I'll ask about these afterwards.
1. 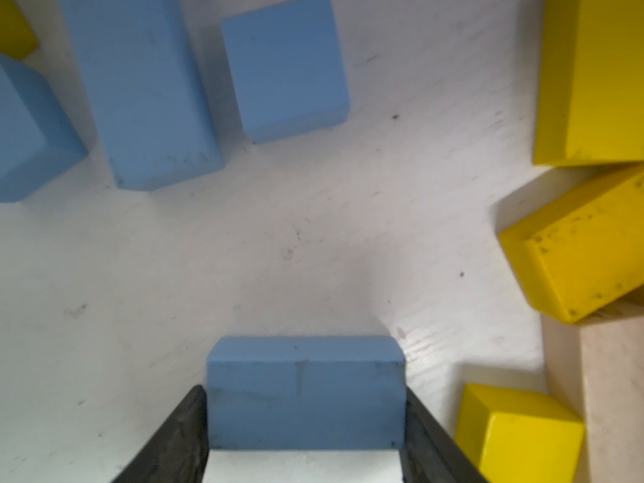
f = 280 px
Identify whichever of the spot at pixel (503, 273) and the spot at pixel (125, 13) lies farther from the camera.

the spot at pixel (503, 273)

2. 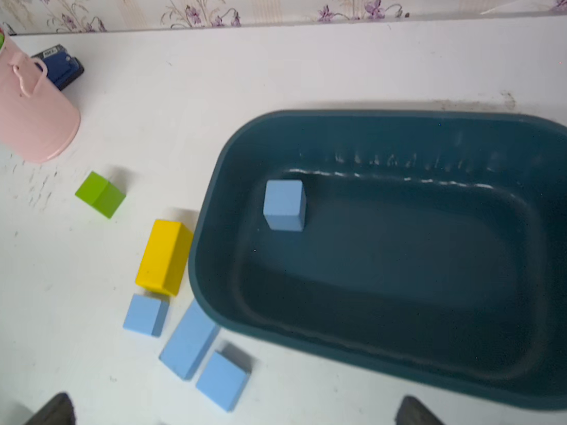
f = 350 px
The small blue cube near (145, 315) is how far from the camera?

0.285 metres

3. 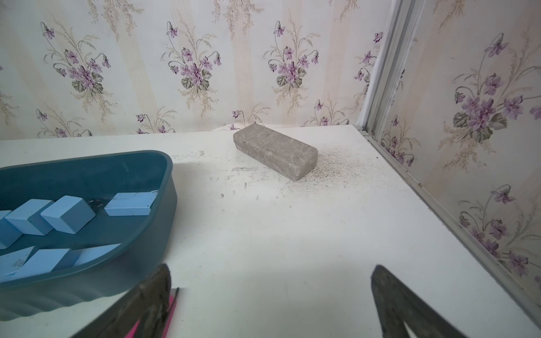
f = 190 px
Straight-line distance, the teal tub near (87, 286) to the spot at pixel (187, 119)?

0.391 metres

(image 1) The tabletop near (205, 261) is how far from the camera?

0.094 metres

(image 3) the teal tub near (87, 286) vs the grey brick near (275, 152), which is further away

the grey brick

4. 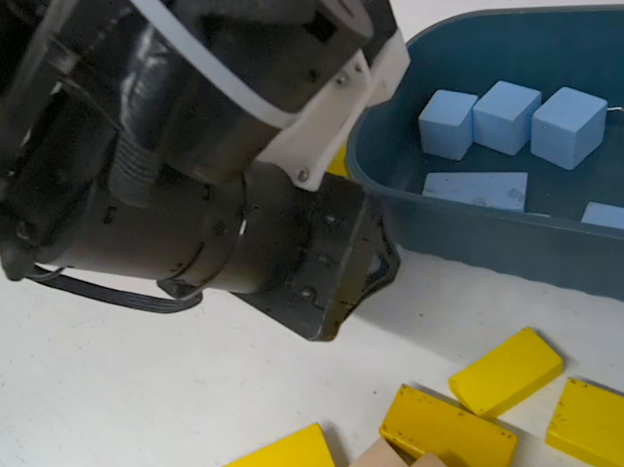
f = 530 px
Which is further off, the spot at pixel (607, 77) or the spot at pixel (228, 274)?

the spot at pixel (607, 77)

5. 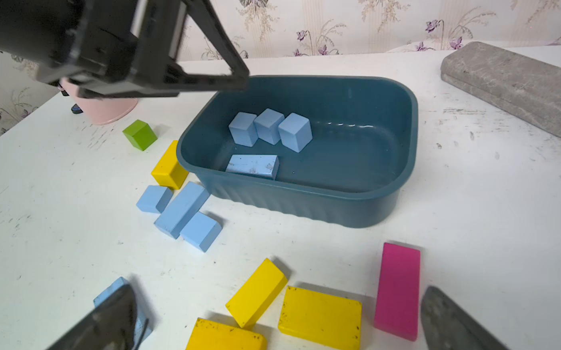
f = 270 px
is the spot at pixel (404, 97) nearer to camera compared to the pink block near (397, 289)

no

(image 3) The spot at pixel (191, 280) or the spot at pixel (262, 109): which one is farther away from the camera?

the spot at pixel (262, 109)

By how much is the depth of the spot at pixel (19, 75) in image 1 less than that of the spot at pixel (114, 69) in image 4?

0.059 metres

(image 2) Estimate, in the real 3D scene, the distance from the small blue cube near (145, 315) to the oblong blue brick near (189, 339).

0.047 metres

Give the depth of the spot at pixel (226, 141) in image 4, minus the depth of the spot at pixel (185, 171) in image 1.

0.063 metres

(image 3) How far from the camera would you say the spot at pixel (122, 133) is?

0.490 metres

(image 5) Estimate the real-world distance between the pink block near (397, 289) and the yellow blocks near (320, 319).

0.063 metres

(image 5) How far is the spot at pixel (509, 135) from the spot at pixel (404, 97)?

0.129 metres

